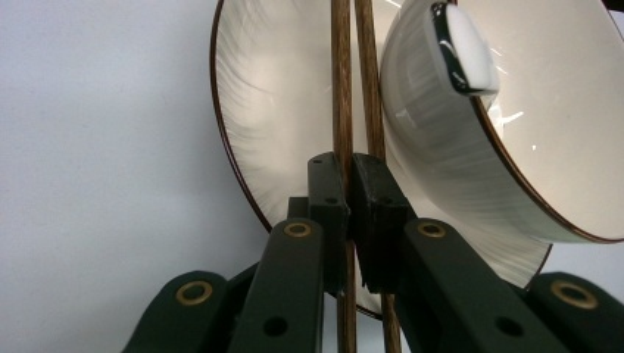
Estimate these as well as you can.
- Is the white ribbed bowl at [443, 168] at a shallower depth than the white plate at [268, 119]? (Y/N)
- Y.
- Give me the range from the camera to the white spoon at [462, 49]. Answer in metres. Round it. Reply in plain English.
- The white spoon at [462, 49] has a depth from the camera of 0.06m.
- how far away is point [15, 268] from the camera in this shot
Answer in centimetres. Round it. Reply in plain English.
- The z-distance from the camera to point [15, 268] is 9cm.
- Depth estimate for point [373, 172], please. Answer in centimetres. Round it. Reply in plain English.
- In camera coordinates, point [373, 172] has a depth of 9cm.
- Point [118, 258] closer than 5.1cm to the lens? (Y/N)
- N.
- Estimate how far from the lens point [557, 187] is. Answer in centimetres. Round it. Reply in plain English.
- The range from the camera to point [557, 187] is 13cm.
